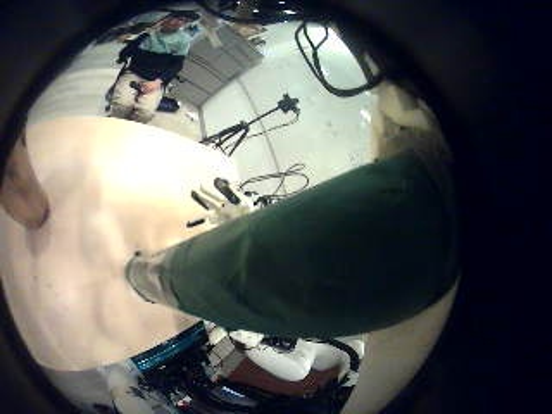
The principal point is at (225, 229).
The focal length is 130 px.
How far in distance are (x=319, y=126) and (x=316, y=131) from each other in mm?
61

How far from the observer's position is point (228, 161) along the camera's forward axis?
0.78m

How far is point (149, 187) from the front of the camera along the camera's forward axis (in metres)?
0.37

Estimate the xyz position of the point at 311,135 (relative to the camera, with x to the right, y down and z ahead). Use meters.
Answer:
(0.688, -0.775, 0.782)

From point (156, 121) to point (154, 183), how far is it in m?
1.45

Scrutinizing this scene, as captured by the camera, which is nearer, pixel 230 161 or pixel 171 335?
pixel 171 335

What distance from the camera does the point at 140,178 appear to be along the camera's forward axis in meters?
0.34

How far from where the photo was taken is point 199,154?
0.57 metres

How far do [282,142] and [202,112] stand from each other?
156.1 centimetres

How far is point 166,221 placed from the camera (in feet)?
1.31

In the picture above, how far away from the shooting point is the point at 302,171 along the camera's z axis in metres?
0.91

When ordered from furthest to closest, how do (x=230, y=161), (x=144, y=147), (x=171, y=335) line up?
1. (x=230, y=161)
2. (x=144, y=147)
3. (x=171, y=335)

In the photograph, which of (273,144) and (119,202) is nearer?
(119,202)

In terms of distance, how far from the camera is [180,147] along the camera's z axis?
0.49 meters

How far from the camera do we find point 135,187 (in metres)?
0.33

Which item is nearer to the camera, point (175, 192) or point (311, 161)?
point (175, 192)

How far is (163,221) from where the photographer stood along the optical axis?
39.0 centimetres

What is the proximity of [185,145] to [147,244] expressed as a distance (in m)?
0.47

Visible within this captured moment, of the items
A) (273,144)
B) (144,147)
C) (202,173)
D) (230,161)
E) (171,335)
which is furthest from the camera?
(273,144)

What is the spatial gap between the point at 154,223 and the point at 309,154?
116.8cm

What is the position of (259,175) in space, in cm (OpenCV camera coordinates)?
(31.0, -52.7, 116.8)

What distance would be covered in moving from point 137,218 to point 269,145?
3.988 ft

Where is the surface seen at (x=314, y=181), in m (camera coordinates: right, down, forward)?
(0.694, -0.379, 0.867)
